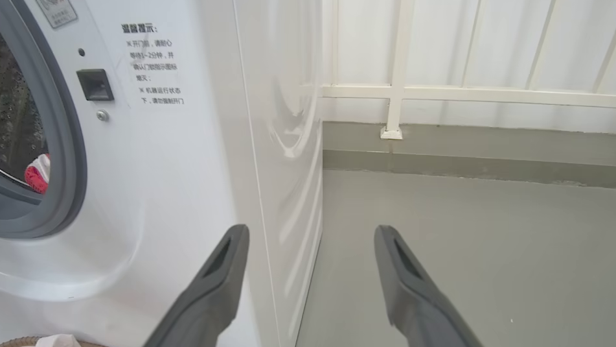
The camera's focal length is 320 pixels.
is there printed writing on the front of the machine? yes, there are a few lines of dark chinese text on it.
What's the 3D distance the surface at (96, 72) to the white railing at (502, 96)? I get 110.3 cm.
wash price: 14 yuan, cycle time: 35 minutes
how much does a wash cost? 14 yuan
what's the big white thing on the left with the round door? it's a front-loading washing machine.
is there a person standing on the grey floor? no, nobody's there
